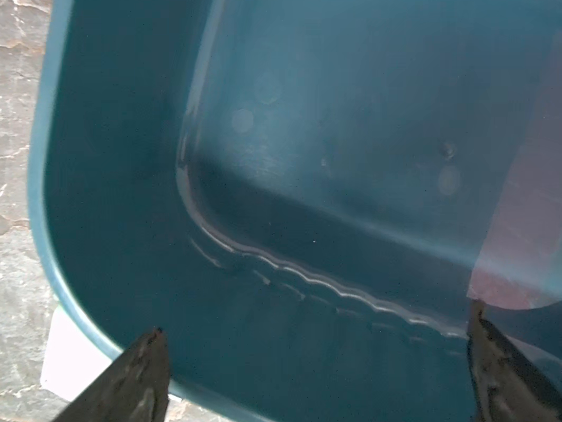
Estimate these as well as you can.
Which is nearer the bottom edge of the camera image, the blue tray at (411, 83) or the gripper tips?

the gripper tips

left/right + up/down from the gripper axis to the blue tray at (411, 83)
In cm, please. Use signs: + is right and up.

3.9, 4.9

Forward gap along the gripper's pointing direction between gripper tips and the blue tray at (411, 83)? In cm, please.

8.2

